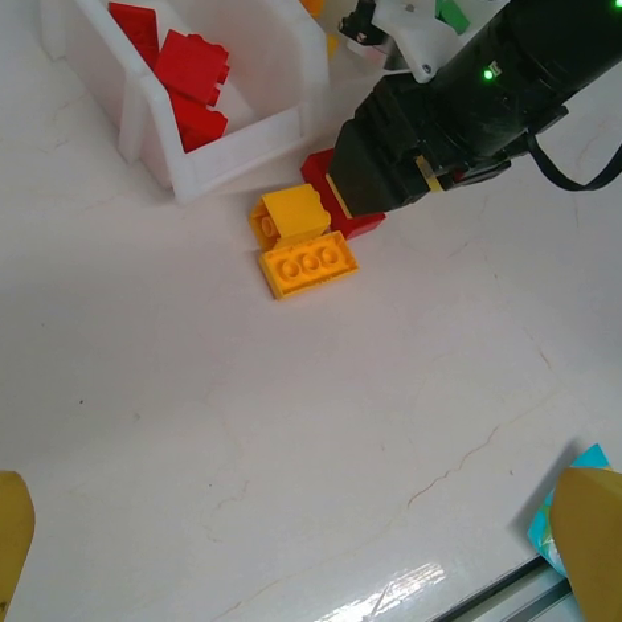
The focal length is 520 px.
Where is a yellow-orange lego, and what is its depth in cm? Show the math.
Pixel: (299, 267)
Edges: (301, 243), (316, 285)
Span in pixels = sqrt((316 - 301)^2 + (285 - 243)^2) = 45 px
True span: about 3.0 cm
Distance = focal length * true span / span in pixels = 520 * 3.0 / 45 = 34.7 cm
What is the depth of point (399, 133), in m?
0.277
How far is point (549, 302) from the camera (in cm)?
42.8
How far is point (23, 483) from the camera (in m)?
0.091
